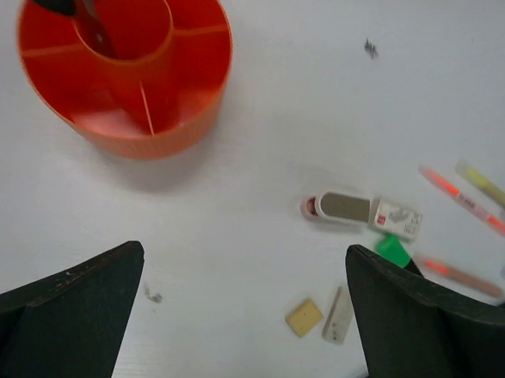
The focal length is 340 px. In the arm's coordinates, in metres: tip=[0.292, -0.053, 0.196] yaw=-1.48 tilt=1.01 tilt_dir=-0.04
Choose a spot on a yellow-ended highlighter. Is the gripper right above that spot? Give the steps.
Yellow-ended highlighter: at (469, 173)
Going straight down, the gripper lands at: (208, 249)
Gap right in the picture ≈ 0.301 m
Gap up in the picture ≈ 0.091 m
Picture right, in the arm's axes = (cos(yaw), sin(yaw)) = (cos(-1.48), sin(-1.48)) = (0.091, -0.996)
Picture up, in the arm's axes = (-sin(yaw), cos(yaw)) = (0.996, 0.091)
Move = gap right * picture right + gap up * picture up = 0.301 * (0.091, -0.996) + 0.091 * (0.996, 0.091) = (0.118, -0.292) m
Goal = tip + move = (0.292, -0.053) + (0.118, -0.292) = (0.410, -0.345) m
Distance to move = sqrt(0.118^2 + (-0.292)^2) = 0.315 m
Lined up (within 0.02 m)? 0.315 >= 0.02, so no
